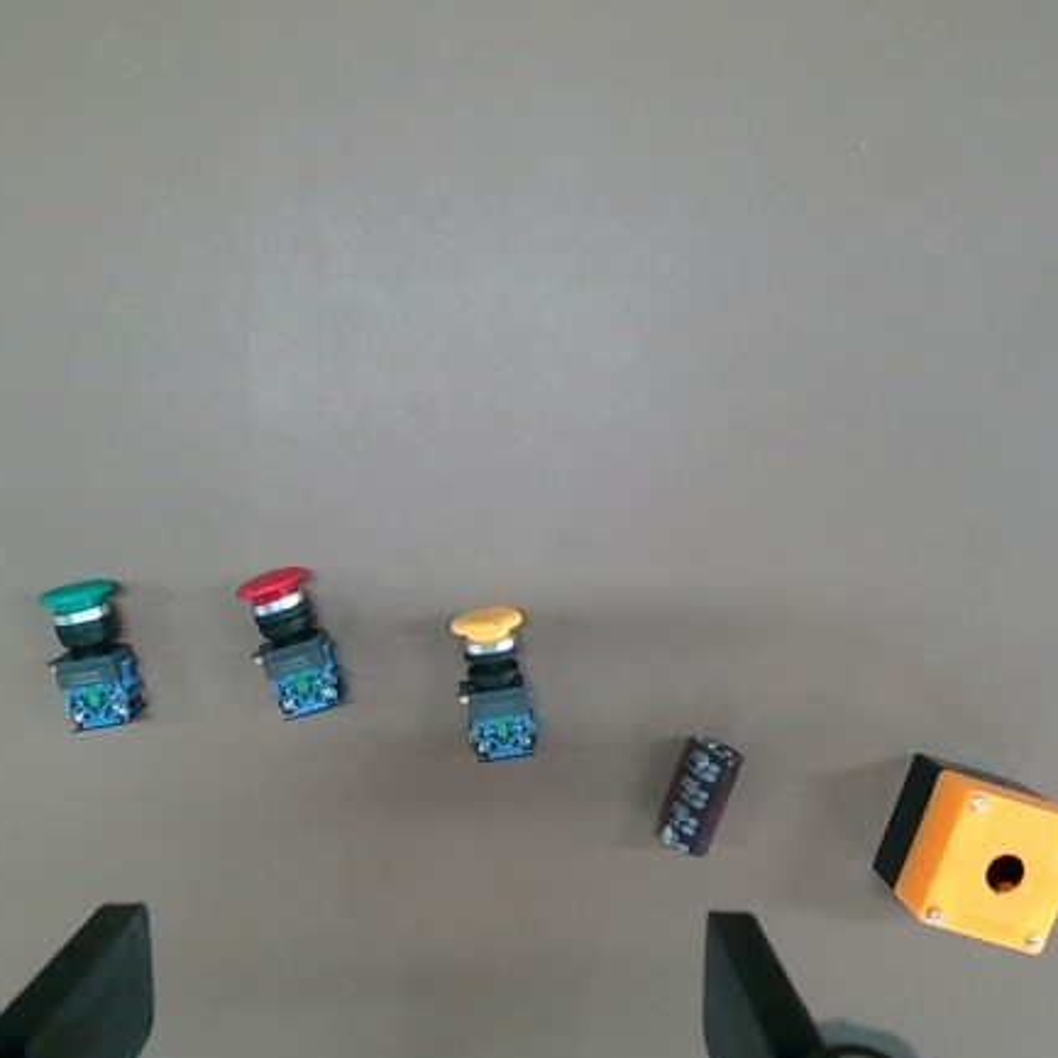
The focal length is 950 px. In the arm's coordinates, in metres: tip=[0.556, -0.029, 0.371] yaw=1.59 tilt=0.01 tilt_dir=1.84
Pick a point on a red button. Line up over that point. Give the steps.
Red button: at (274, 585)
Spot straight below the gripper: (467, 628)
Gap right in the picture: about -0.102 m
Gap up in the picture: about 0.026 m
Picture right, in the arm's axes = (cos(yaw), sin(yaw)) = (cos(1.59), sin(1.59)) = (-0.019, 1.000)
Picture up, in the arm's axes = (-sin(yaw), cos(yaw)) = (-1.000, -0.019)
Move = gap right * picture right + gap up * picture up = -0.102 * (-0.019, 1.000) + 0.026 * (-1.000, -0.019) = (-0.024, -0.102) m
Goal = tip + move = (0.556, -0.029) + (-0.024, -0.102) = (0.532, -0.131) m
Length of the move = sqrt((-0.024)^2 + (-0.102)^2) = 0.105 m
Lined up already (within 0.02 m)? 0.105 >= 0.02, so no
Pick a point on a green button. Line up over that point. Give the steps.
Green button: at (79, 597)
Spot straight below the gripper: (467, 628)
Gap right in the picture: about -0.206 m
Gap up in the picture: about 0.020 m
Picture right, in the arm's axes = (cos(yaw), sin(yaw)) = (cos(1.59), sin(1.59)) = (-0.019, 1.000)
Picture up, in the arm's axes = (-sin(yaw), cos(yaw)) = (-1.000, -0.019)
Move = gap right * picture right + gap up * picture up = -0.206 * (-0.019, 1.000) + 0.020 * (-1.000, -0.019) = (-0.016, -0.206) m
Goal = tip + move = (0.556, -0.029) + (-0.016, -0.206) = (0.540, -0.235) m
Length of the move = sqrt((-0.016)^2 + (-0.206)^2) = 0.207 m
Lined up already (within 0.02 m)? 0.207 >= 0.02, so no
